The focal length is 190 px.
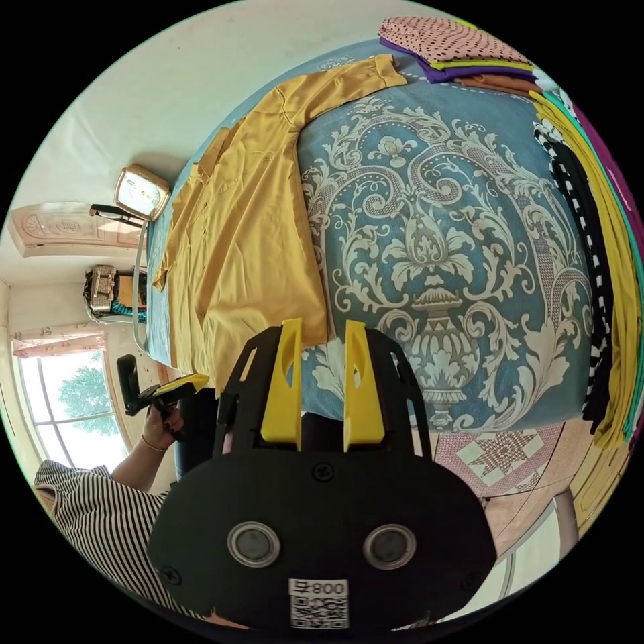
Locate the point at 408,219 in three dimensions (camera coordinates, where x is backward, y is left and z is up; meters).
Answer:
(-0.155, -0.081, 0.104)

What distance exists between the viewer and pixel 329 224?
0.200 m

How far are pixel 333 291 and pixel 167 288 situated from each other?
0.676 metres

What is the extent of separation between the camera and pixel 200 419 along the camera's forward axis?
40.0 centimetres

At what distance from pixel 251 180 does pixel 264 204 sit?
0.081 metres

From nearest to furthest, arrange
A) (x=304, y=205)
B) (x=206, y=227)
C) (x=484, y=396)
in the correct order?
1. (x=484, y=396)
2. (x=304, y=205)
3. (x=206, y=227)

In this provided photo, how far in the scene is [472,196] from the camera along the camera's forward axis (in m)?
0.118

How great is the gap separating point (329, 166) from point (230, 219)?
208 millimetres

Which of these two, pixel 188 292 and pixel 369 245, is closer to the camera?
pixel 369 245

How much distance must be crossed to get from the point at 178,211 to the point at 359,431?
0.789 m

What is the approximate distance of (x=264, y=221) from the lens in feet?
0.838

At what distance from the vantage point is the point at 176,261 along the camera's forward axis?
19.08 inches

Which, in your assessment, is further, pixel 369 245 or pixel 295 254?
pixel 295 254

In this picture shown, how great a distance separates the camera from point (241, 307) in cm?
27.8

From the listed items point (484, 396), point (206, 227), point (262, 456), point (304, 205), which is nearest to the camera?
point (262, 456)

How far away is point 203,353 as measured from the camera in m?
0.367

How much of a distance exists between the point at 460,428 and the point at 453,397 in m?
0.039

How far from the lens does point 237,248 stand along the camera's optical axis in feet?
0.957

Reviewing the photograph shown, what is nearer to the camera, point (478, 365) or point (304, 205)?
point (478, 365)

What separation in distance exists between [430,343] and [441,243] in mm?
91

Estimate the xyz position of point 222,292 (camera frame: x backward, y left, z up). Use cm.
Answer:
(-31.8, 19.1, 6.3)

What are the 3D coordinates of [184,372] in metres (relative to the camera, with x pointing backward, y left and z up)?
(-0.444, 0.403, -0.132)

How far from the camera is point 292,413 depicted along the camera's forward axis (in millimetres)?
65
